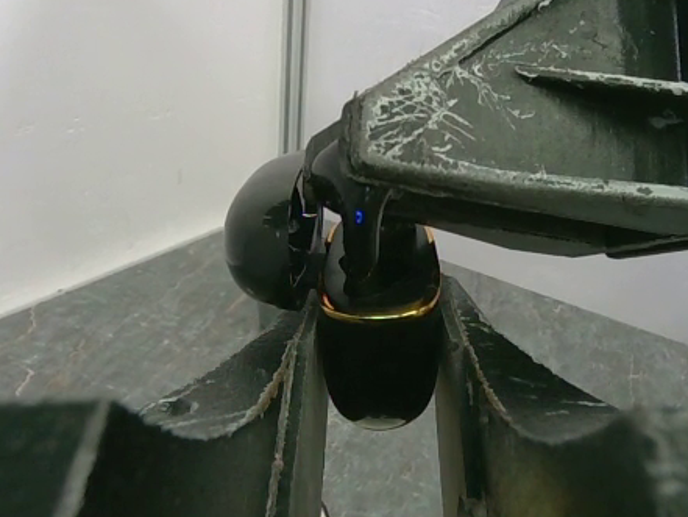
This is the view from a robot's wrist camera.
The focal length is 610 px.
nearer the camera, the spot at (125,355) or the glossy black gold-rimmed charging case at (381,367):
The glossy black gold-rimmed charging case at (381,367)
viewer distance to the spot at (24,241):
70.3 centimetres
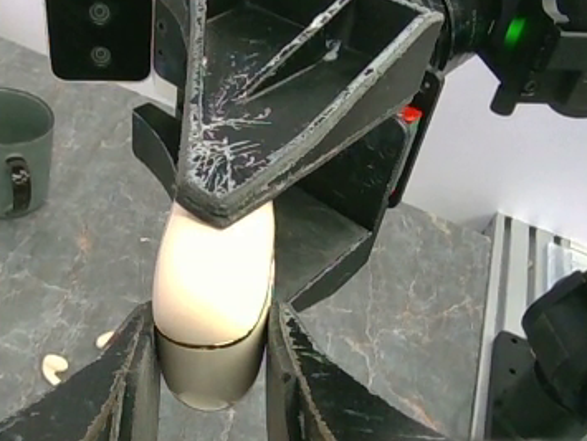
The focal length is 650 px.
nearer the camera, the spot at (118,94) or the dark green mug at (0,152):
The dark green mug at (0,152)
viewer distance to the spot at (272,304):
14.5 centimetres
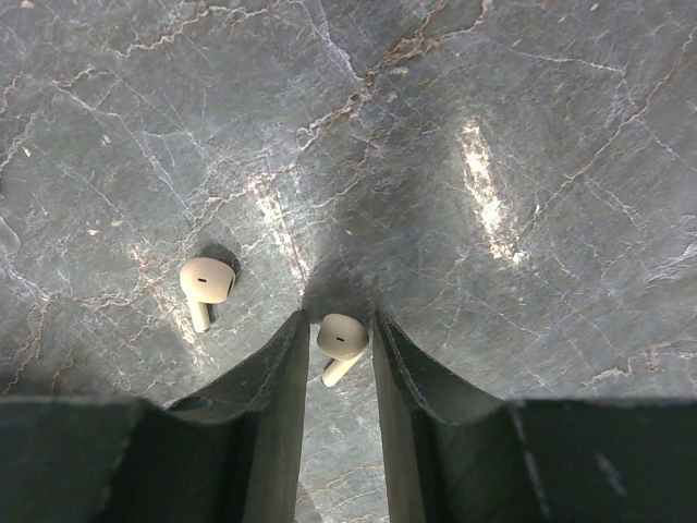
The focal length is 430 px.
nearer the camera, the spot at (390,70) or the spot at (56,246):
The spot at (390,70)
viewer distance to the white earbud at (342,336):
14.7 centimetres
